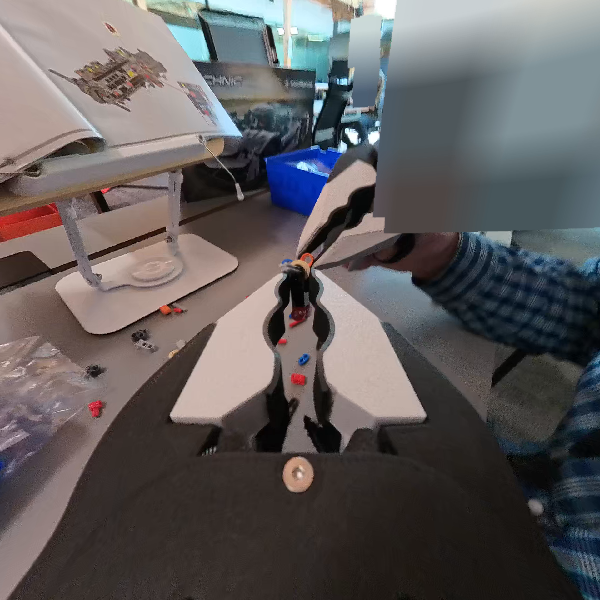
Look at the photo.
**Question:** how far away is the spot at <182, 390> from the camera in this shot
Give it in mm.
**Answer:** The depth is 70 mm.

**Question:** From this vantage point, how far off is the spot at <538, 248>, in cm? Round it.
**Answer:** About 207 cm from the camera.

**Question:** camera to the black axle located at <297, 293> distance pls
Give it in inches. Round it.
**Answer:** Maybe 5 in.

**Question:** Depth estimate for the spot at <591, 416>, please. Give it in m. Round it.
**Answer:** The camera is 0.20 m from the spot at <591, 416>.

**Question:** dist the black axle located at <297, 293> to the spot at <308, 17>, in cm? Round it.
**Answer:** Close to 711 cm.

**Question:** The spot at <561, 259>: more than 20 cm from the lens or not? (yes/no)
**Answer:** yes

